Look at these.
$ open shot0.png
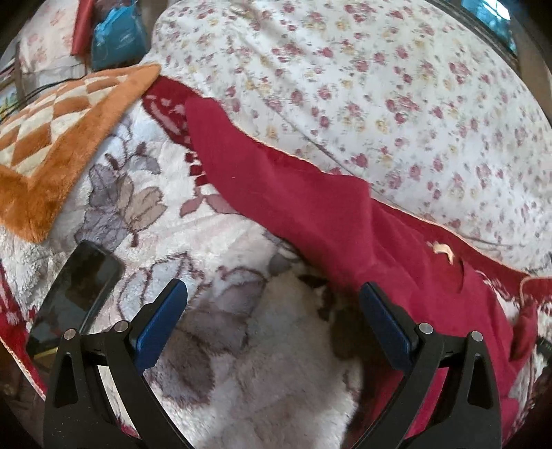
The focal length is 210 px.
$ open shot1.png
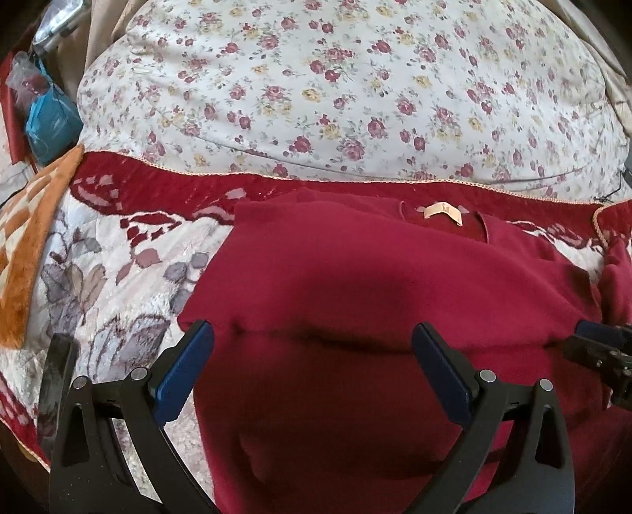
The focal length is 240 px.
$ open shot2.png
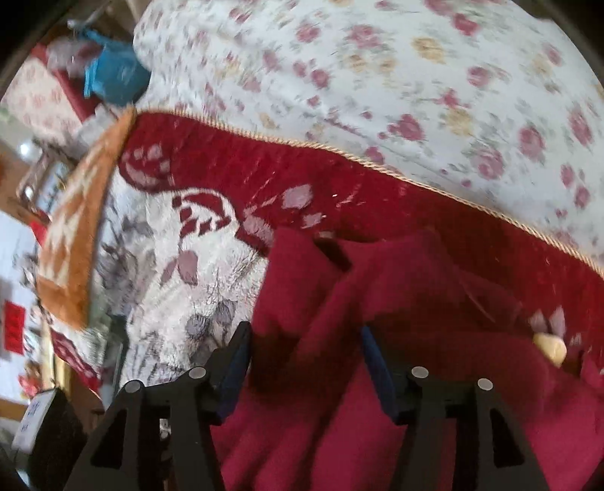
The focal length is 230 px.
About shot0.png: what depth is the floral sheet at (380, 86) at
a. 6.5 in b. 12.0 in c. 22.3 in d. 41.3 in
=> b
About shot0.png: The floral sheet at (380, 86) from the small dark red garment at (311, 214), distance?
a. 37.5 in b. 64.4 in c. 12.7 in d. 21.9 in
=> c
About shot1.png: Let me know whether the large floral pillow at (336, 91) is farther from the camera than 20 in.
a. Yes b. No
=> b
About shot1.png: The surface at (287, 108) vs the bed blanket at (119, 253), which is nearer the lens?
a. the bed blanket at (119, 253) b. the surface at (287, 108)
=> a
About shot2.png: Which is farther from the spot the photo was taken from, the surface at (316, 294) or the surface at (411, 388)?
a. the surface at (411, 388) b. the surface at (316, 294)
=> b
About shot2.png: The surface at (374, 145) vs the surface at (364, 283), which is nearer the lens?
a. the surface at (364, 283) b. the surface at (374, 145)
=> a
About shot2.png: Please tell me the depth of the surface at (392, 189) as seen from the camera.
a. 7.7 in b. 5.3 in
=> a
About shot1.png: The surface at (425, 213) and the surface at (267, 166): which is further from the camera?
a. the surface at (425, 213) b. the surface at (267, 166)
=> b
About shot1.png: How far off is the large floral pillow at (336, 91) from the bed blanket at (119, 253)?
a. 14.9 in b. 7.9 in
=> a
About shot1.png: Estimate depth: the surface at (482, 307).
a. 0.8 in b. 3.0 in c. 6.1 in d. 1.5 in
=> c
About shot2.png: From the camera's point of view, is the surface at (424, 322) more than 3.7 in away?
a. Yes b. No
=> a
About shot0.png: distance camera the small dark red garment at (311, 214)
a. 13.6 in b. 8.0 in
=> b
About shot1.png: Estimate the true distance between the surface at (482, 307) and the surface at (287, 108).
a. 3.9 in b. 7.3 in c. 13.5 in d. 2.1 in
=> c
